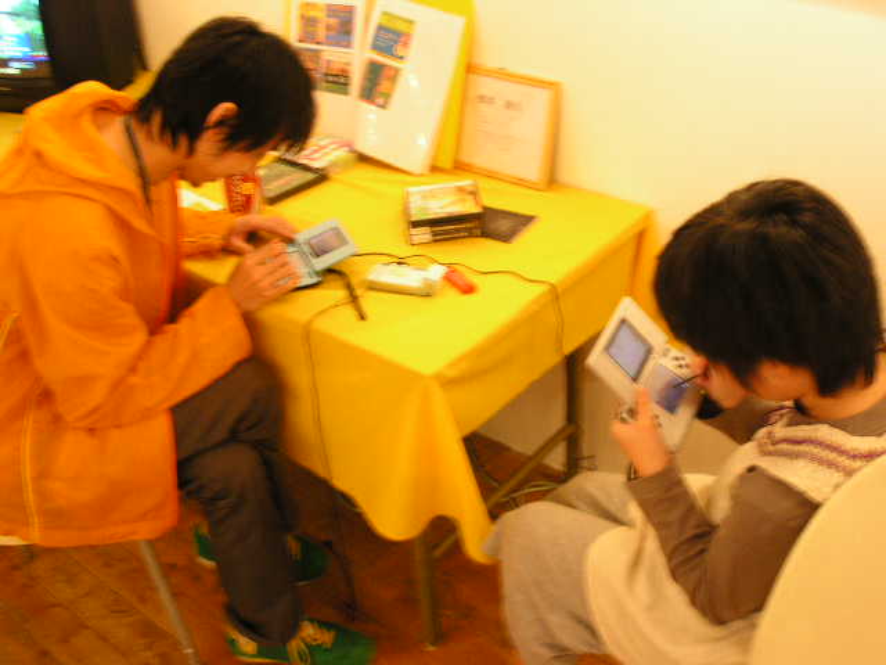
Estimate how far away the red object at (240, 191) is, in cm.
179.6
